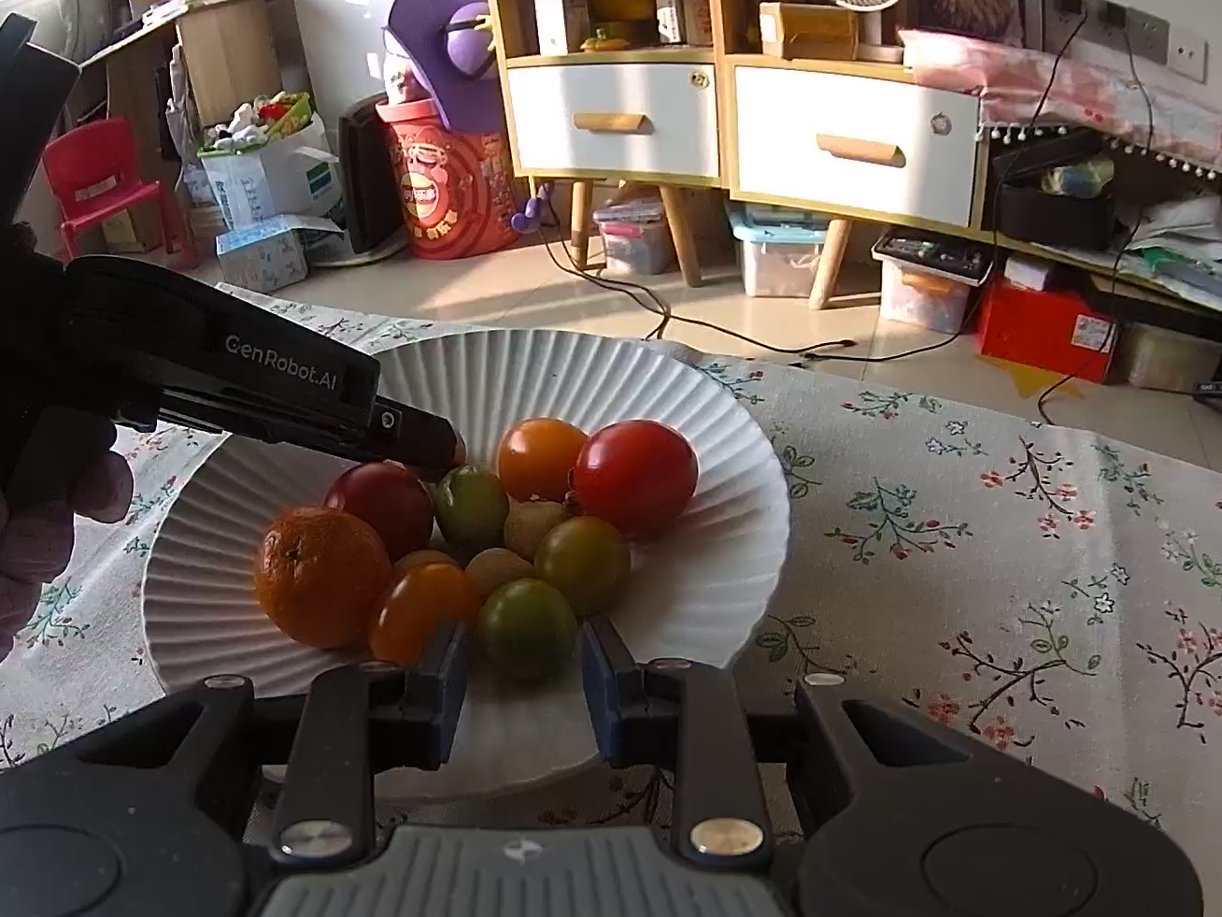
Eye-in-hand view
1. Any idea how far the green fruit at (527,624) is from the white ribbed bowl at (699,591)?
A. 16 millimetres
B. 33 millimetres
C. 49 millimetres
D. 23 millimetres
C
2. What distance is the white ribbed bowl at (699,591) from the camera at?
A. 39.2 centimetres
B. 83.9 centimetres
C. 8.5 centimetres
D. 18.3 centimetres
D
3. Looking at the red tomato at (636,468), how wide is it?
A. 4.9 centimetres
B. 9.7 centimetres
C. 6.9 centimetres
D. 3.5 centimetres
D
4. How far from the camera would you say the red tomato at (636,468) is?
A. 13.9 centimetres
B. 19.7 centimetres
B
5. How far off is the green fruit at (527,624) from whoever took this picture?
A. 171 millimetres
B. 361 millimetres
A
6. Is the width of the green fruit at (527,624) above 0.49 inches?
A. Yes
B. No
A
